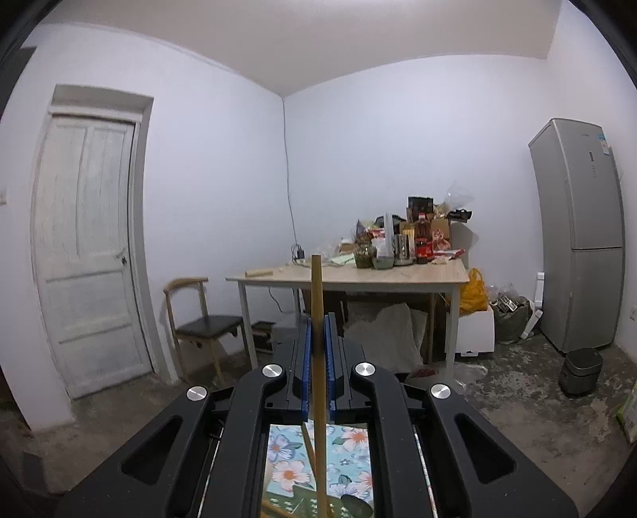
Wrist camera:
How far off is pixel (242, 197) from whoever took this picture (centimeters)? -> 207.4 centimeters
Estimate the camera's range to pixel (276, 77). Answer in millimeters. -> 2151 millimeters
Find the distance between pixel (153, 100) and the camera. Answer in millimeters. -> 1225 millimeters
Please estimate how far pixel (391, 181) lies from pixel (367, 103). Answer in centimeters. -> 89.9 centimeters
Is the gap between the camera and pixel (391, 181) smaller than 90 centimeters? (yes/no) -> no
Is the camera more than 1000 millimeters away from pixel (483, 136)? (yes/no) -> yes
